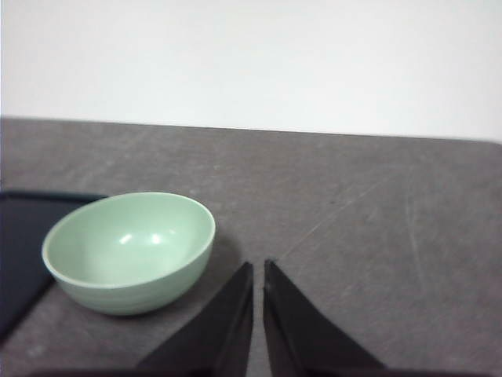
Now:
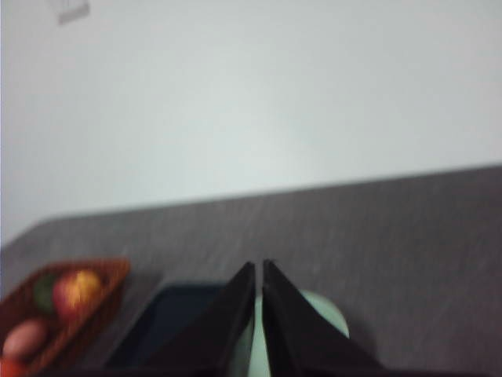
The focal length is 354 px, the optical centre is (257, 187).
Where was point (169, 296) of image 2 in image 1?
[6, 201]
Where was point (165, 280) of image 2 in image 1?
[6, 186]
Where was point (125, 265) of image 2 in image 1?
out of view
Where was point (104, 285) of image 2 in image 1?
out of view
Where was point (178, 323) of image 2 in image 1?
[10, 226]
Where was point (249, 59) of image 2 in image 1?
out of view
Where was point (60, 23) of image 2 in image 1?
out of view
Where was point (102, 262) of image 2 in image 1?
out of view
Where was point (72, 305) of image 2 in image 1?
out of view
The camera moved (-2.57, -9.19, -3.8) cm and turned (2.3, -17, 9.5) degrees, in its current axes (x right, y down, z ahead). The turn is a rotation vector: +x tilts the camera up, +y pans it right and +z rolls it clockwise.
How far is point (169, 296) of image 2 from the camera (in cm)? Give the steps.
Same point in image 1: (6, 201)
Lens distortion: small
Without the rotation = (6, 201) rotated by (-2.3, 17, -9.5) degrees = (144, 240)
Parallax in y = 240 - 296 = -56 px
Pixels from centre = 240 - 187 = 53 px
Depth = (focal length * move down - pixels from centre * move ahead) / parallax = (354 * (-9.19) - 53 * (-3.8)) / (-56) = (-3253.26 - (-201.4)) / (-56) = -3051.86 / (-56) = 54.5 cm
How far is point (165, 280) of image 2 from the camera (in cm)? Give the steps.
Same point in image 1: (6, 186)
Lens distortion: small
Without the rotation = (6, 186) rotated by (-2.3, 17, -9.5) degrees = (143, 227)
Parallax in y = 227 - 280 = -53 px
Pixels from centre = 227 - 187 = 40 px
Depth = (focal length * move down - pixels from centre * move ahead) / parallax = (354 * (-9.19) - 40 * (-3.8)) / (-53) = (-3253.26 - (-152)) / (-53) = -3101.26 / (-53) = 58.5 cm
